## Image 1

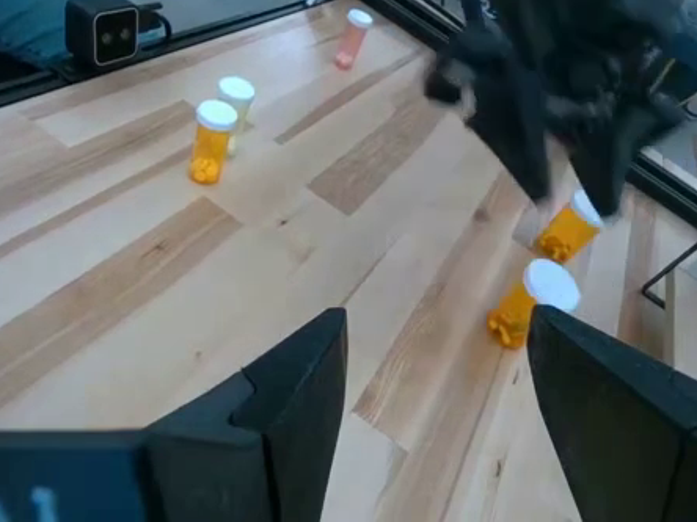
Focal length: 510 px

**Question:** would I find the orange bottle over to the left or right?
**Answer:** left

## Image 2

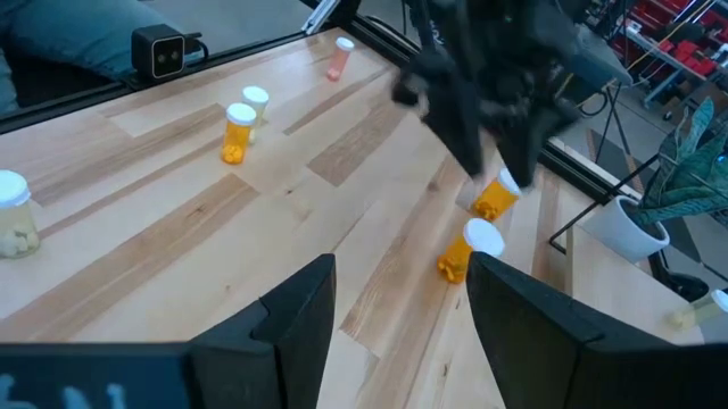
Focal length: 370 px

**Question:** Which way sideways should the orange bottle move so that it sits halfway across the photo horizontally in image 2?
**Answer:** right

